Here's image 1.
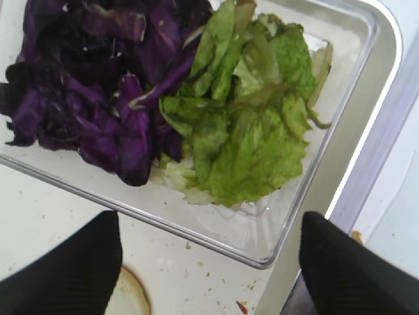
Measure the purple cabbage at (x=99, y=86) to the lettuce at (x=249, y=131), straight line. 93 mm
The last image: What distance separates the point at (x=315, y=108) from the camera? 201 mm
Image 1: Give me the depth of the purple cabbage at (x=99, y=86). 187 mm
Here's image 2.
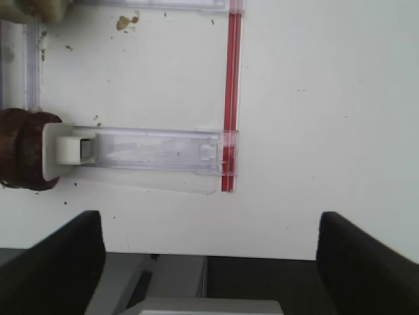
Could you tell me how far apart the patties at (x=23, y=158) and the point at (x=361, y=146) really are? 259 mm
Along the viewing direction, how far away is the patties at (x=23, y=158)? 208 mm
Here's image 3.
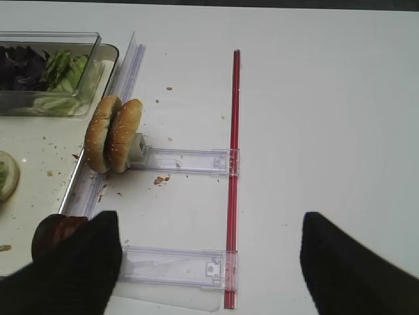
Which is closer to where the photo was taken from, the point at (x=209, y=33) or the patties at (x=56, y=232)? the patties at (x=56, y=232)
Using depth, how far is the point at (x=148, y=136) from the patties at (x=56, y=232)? 184 mm
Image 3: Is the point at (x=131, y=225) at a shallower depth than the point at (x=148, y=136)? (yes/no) yes
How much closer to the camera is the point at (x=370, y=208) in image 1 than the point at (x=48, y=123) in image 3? 239 mm
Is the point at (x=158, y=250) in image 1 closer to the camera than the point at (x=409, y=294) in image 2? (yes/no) no
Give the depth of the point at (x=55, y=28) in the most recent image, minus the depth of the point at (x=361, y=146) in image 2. 314 mm
